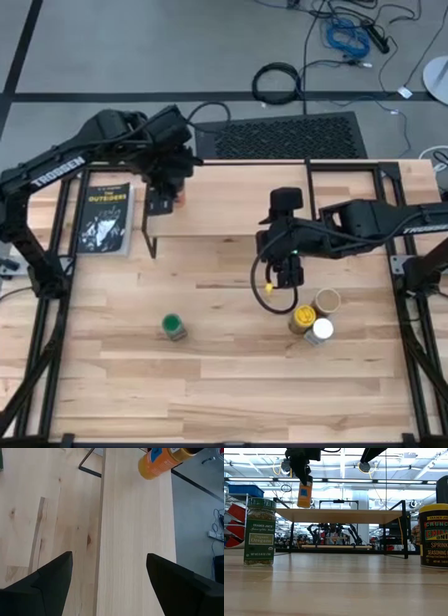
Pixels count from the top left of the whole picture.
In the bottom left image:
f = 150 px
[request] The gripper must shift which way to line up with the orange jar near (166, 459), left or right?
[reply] right
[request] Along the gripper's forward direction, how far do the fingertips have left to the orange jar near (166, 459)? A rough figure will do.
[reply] 17 centimeters
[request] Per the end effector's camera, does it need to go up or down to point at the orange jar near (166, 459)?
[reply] up
